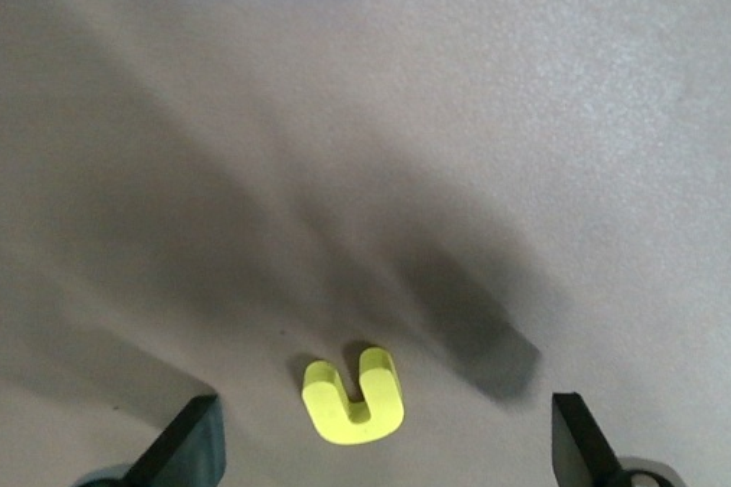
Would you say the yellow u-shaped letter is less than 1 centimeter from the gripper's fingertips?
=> No.
